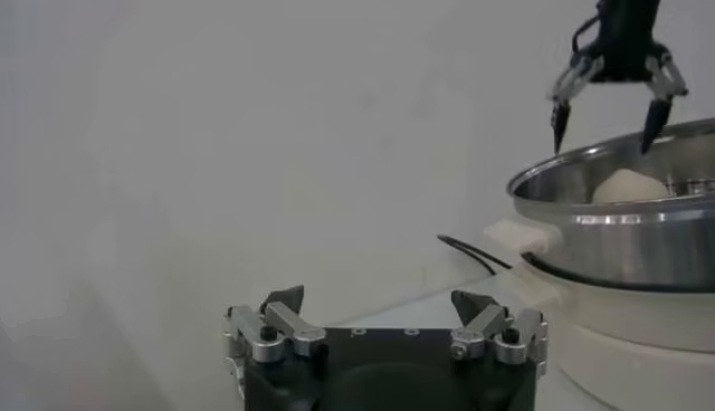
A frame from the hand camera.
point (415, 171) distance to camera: 25.3 in
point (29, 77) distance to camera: 21.5 in
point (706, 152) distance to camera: 17.3 in
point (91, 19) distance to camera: 21.3 in
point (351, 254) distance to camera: 25.8 in
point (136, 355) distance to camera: 25.2 in
